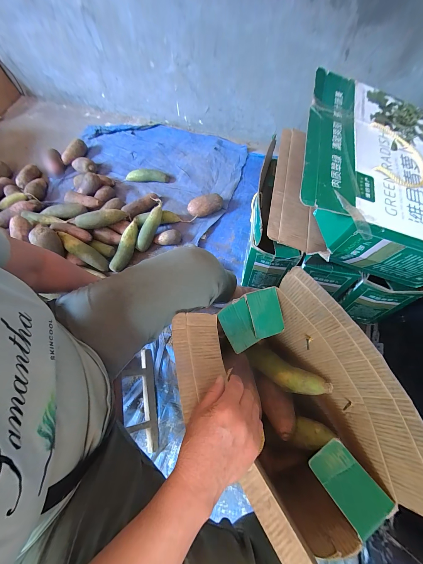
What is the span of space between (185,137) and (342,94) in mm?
801

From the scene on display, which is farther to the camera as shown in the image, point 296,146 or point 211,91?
point 211,91

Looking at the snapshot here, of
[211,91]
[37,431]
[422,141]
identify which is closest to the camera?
[37,431]

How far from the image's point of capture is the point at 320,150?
37.3 centimetres

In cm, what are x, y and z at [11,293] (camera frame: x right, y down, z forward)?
(-21.8, 1.3, 23.5)

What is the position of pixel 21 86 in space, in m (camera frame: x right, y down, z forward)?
(-0.910, -0.936, 1.032)

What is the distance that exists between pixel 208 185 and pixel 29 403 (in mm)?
965

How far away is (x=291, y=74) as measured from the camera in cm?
81.8

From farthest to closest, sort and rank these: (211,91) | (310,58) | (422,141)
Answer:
(211,91), (310,58), (422,141)

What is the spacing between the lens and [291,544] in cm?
23.0

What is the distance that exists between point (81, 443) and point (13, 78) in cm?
156.3

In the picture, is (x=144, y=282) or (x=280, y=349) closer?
(x=144, y=282)

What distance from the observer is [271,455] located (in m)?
0.501

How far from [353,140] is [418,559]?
2.513 feet

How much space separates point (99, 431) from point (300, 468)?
431 millimetres

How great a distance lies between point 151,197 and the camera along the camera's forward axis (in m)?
0.872

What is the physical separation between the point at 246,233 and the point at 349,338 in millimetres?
644

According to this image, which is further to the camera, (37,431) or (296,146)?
(296,146)

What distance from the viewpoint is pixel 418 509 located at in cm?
26.0

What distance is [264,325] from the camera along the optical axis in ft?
1.395

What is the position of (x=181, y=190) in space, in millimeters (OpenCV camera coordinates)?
(-135, -414, 974)

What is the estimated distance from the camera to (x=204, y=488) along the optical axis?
0.225m

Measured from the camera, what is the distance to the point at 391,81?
0.762 metres
